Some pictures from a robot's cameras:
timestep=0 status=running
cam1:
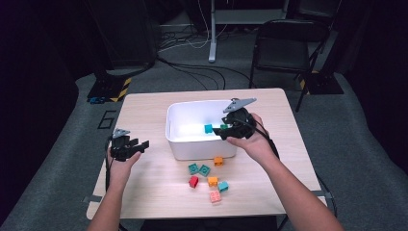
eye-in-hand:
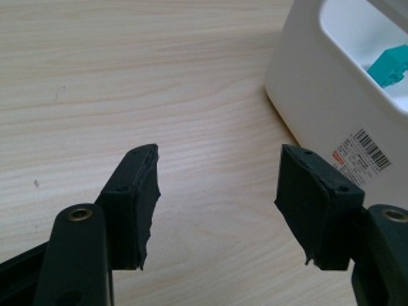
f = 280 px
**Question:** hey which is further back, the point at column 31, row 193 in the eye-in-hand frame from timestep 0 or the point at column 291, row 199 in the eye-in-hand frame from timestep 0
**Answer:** point at column 31, row 193 in the eye-in-hand frame from timestep 0

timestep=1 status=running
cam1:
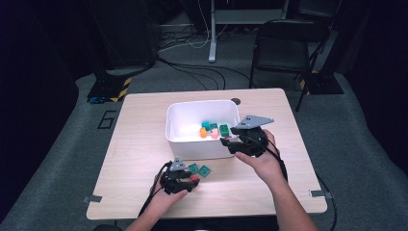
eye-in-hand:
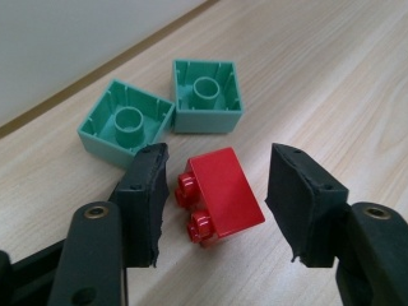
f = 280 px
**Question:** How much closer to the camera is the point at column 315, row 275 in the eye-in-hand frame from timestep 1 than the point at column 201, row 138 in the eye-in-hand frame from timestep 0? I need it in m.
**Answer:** 0.091

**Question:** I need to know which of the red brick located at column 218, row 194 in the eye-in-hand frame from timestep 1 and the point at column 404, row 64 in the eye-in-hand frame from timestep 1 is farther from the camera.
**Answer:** point at column 404, row 64 in the eye-in-hand frame from timestep 1

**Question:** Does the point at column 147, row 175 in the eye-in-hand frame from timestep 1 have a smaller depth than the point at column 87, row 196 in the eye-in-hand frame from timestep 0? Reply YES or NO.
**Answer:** YES

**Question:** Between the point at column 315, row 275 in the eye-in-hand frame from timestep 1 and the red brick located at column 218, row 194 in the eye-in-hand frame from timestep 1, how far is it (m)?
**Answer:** 0.065

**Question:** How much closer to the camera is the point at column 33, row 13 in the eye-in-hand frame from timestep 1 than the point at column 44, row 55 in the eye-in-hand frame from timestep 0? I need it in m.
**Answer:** 0.142

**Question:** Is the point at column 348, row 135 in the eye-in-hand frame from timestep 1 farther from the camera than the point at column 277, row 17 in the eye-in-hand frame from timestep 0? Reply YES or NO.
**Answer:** NO

